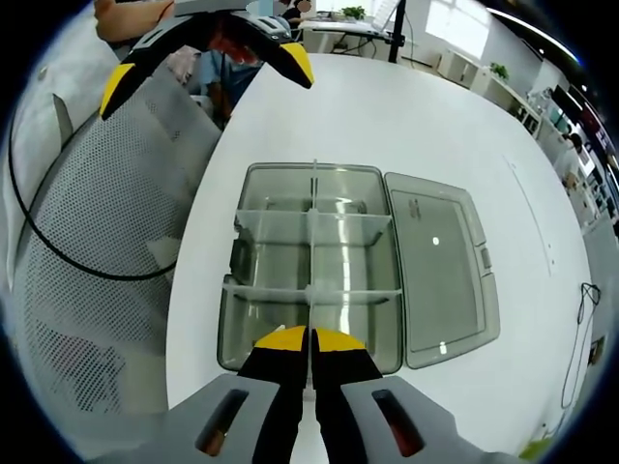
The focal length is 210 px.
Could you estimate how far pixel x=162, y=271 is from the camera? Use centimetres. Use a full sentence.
Seen from the camera, pixel x=162, y=271 lies at a depth of 16.6 cm.

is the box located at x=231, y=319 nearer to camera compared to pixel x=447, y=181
yes

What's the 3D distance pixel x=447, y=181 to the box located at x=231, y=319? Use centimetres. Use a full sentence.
In the real scene, pixel x=447, y=181 and the box located at x=231, y=319 are separated by 28.6 cm, point to point.

